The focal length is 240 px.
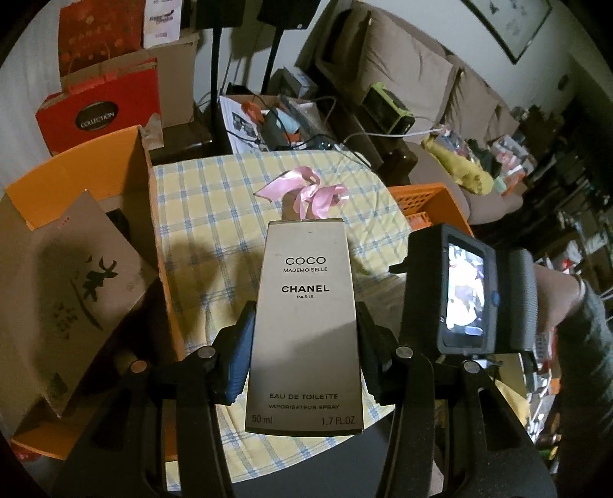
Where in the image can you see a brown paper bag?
[69, 306]

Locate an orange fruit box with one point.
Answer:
(77, 184)

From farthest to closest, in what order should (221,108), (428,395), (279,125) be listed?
(279,125), (221,108), (428,395)

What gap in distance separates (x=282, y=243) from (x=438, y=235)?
9.4cm

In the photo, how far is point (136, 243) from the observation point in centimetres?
21.7

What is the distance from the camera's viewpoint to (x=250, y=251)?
260mm

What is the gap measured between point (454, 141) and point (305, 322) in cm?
116.9

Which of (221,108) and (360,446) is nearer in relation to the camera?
(360,446)

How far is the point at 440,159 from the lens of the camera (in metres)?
0.895

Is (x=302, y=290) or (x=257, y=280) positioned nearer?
(x=302, y=290)

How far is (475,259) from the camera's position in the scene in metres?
0.128

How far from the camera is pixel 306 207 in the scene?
0.312 meters

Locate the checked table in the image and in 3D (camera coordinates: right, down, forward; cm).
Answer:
(207, 214), at (-11.7, -3.9, 26.4)

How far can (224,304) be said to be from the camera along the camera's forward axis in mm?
225

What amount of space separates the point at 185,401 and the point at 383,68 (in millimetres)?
971

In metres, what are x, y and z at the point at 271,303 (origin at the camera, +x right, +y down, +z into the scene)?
(-0.016, 0.026, 0.106)

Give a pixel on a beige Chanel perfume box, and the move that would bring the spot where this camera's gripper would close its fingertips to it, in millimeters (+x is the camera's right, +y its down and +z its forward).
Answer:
(304, 326), offset (0, 0, -31)

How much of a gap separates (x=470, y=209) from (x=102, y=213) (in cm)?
122.3

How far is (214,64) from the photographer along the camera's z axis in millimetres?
562

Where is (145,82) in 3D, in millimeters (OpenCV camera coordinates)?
(-337, -347, 320)

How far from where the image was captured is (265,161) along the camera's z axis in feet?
1.081
